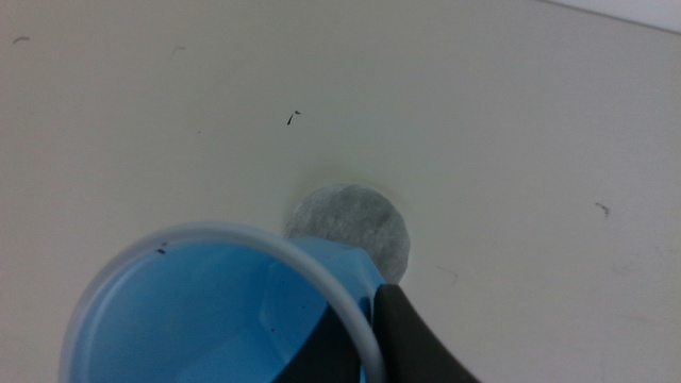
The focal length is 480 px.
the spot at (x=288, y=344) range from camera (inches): 6.9
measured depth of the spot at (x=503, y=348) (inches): 11.9
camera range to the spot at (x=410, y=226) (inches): 12.9
